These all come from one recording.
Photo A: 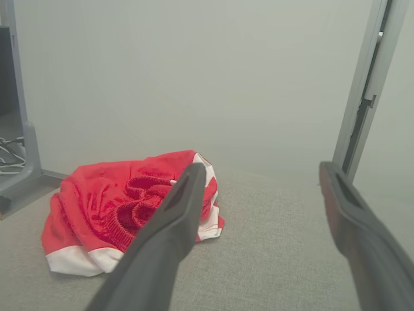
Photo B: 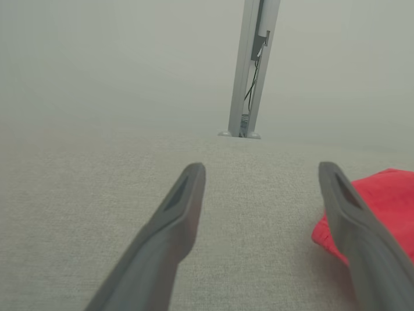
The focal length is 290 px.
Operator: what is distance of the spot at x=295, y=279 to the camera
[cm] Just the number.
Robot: 22.1
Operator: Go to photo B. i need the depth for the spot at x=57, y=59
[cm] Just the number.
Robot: 70.7
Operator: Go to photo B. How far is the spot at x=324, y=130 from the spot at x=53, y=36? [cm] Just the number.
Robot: 68.8
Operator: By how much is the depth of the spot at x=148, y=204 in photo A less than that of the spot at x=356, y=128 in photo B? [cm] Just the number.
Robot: 41.3
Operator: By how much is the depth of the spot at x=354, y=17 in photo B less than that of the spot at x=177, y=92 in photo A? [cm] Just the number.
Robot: 22.5
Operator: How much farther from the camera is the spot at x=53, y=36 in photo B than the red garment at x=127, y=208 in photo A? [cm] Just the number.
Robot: 35.3
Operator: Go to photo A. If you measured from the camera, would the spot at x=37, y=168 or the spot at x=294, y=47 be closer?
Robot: spot at x=294, y=47
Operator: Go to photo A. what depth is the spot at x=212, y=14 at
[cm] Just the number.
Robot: 72.5
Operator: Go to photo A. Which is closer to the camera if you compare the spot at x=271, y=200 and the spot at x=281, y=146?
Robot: spot at x=271, y=200
